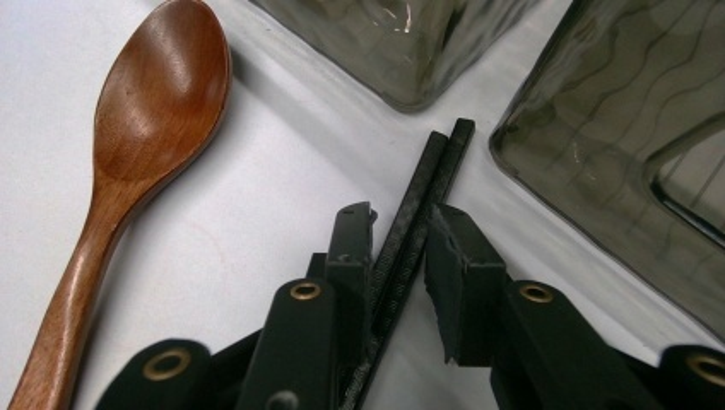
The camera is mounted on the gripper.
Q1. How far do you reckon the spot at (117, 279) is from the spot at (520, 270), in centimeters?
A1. About 12.0 centimeters, straight-line.

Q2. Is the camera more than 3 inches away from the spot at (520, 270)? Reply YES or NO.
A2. YES.

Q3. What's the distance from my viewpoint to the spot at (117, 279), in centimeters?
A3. Its depth is about 11.0 centimeters.

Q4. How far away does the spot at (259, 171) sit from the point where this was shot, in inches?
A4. Somewhere near 4.8 inches.

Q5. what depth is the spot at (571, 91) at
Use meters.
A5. 0.082 meters or so.

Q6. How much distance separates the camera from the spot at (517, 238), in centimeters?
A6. Its depth is about 11.4 centimeters.

